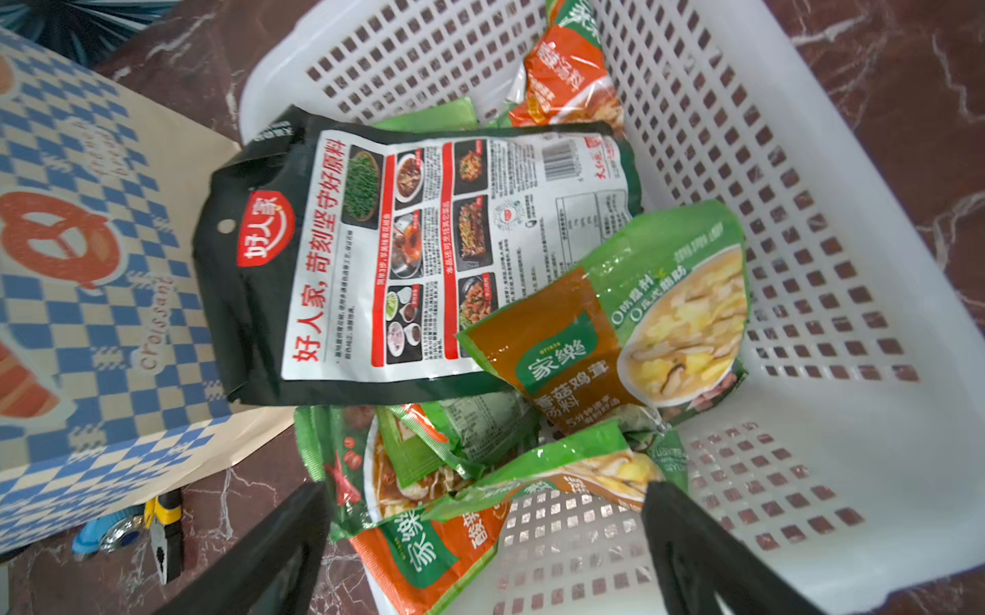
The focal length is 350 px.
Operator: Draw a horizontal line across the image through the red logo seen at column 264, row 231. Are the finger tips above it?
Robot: No.
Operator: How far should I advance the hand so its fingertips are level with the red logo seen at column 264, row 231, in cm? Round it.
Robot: Close to 13 cm.
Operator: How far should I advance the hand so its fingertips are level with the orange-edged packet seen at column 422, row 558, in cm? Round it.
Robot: Close to 4 cm.
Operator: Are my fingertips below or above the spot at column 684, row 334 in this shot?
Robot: The fingertips appear below the spot at column 684, row 334 in the shot.
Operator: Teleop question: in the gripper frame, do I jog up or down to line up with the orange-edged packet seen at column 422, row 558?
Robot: To aim directly at the orange-edged packet seen at column 422, row 558, the end effector must shift, in its own frame, down.
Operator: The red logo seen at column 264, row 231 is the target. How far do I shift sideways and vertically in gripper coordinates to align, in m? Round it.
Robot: To line the gripper up with the red logo seen at column 264, row 231 in its own frame, it should move 0.13 m to the left and 0.03 m up.
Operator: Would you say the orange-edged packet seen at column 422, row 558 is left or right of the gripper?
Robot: The orange-edged packet seen at column 422, row 558? left.
